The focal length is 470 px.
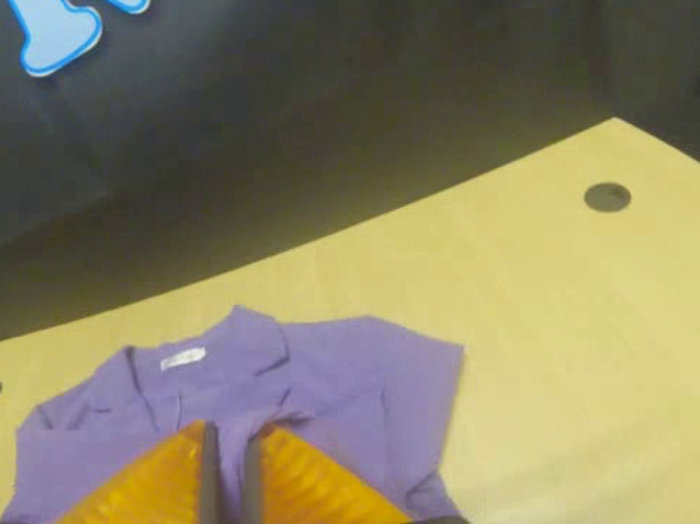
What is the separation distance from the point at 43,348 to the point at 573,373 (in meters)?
0.68

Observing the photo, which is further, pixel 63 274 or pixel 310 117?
pixel 63 274

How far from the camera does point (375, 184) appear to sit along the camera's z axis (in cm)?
54.5

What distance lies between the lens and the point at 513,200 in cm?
51.6

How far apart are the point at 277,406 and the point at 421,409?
0.12 m

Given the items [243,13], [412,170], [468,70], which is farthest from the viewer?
[412,170]

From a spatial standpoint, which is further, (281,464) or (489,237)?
(489,237)

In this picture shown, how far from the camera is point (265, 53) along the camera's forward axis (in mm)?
413

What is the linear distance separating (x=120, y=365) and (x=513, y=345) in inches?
15.77

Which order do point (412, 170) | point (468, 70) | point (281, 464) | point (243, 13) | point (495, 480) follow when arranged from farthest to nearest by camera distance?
point (412, 170)
point (468, 70)
point (243, 13)
point (495, 480)
point (281, 464)

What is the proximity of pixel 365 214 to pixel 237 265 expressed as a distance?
0.601 feet

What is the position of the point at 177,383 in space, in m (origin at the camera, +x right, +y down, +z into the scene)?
(-0.165, 0.143, 0.424)

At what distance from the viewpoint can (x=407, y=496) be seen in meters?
0.26

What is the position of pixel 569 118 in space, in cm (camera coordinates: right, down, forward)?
(30.6, -19.8, 53.8)

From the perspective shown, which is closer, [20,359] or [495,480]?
[495,480]

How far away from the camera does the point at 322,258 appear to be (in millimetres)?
549

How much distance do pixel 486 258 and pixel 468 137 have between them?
0.580 ft

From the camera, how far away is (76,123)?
0.42 metres

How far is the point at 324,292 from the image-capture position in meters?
0.50

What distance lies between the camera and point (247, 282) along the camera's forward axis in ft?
1.84

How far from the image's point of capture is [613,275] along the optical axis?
1.237 ft

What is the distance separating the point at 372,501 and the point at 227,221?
48.3 centimetres

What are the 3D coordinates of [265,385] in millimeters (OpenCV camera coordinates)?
(-70, 126, 394)
